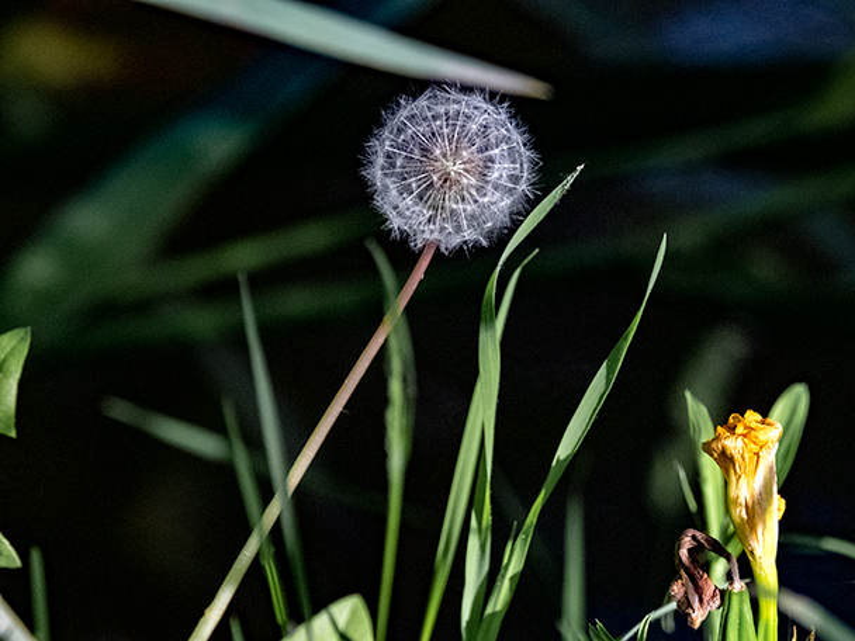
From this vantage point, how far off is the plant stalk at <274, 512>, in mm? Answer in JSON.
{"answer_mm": 427}
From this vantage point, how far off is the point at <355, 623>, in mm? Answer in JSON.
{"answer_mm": 428}
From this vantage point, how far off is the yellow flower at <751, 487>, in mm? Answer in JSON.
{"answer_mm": 357}
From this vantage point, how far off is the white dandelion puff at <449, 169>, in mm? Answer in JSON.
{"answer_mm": 418}
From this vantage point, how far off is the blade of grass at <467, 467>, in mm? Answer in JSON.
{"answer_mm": 392}
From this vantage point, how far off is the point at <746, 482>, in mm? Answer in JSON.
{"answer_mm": 356}
